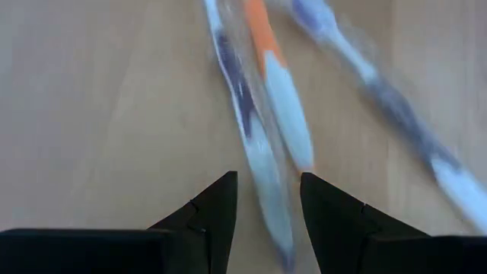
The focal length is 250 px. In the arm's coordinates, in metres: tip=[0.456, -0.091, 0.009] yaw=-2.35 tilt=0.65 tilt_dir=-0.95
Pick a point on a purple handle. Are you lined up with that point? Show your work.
Purple handle: pixel (255, 144)
Where the gripper would land if it went straight down: (263, 184)
Error right in the picture ≈ -0.004 m
Error up in the picture ≈ 0.020 m
Picture right, in the arm's axes = (cos(yaw), sin(yaw)) = (cos(-2.35), sin(-2.35)) = (-0.703, -0.711)
Picture up, in the arm's axes = (-sin(yaw), cos(yaw)) = (0.711, -0.703)
Move = error right · picture right + error up · picture up = -0.004 · (-0.703, -0.711) + 0.020 · (0.711, -0.703) = (0.017, -0.011) m
Goal = tip + move = (0.456, -0.091) + (0.017, -0.011) = (0.473, -0.102) m
Length of the move = √(0.017² + (-0.011)²) = 0.02025 m
Lined up (within 0.02 m)? 0.02025 ≥ 0.02, so no
